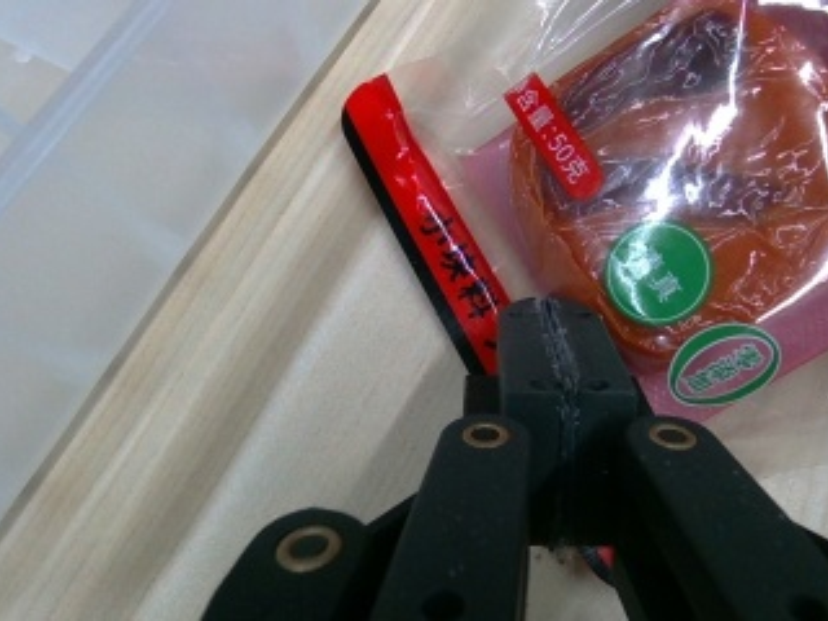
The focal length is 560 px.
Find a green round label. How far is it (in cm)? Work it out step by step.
Position in the image: (661, 257)
Endpoints: (606, 274), (710, 274)
Size in the image = 710 - 606 = 104 px
True size ≈ 1.5 cm
Distance = focal length · true size / size in the image = 560 · 1.5 / 104 = 8.1 cm
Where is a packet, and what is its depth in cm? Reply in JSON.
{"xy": [738, 169], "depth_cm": 8.2}
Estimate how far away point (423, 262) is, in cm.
11.6
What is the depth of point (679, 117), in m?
0.084
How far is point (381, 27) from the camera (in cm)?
13.8
